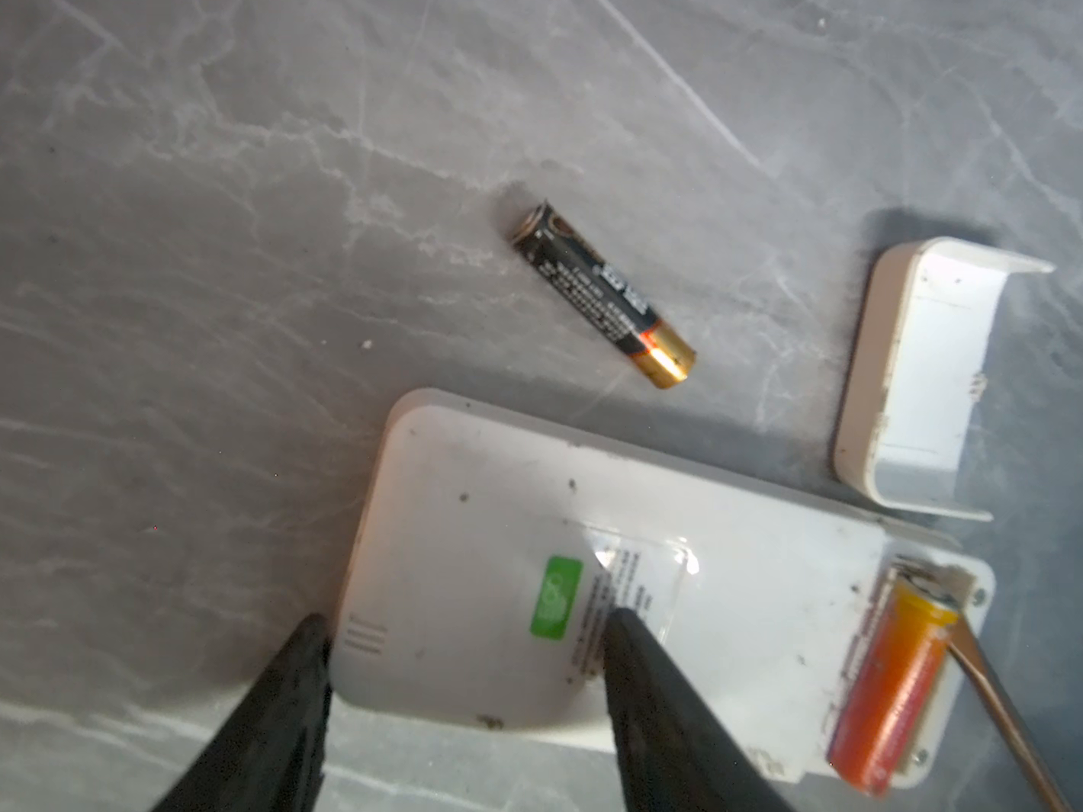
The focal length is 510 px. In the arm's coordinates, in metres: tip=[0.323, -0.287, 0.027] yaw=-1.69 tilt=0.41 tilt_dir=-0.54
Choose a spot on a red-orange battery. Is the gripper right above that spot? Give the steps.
Red-orange battery: pixel (902, 660)
Going straight down, the gripper lands at: (465, 645)
Gap right in the picture ≈ 0.089 m
Gap up in the picture ≈ -0.010 m
Picture right, in the arm's axes = (cos(yaw), sin(yaw)) = (cos(-1.69), sin(-1.69)) = (-0.119, -0.993)
Picture up, in the arm's axes = (-sin(yaw), cos(yaw)) = (0.993, -0.119)
Move = gap right × picture right + gap up × picture up = 0.089 × (-0.119, -0.993) + (-0.010) × (0.993, -0.119) = (-0.021, -0.087) m
Goal = tip + move = (0.323, -0.287) + (-0.021, -0.087) = (0.302, -0.374) m
Distance to move = √((-0.021)² + (-0.087)²) = 0.089 m
Lined up (within 0.02 m)? 0.089 ≥ 0.02, so no
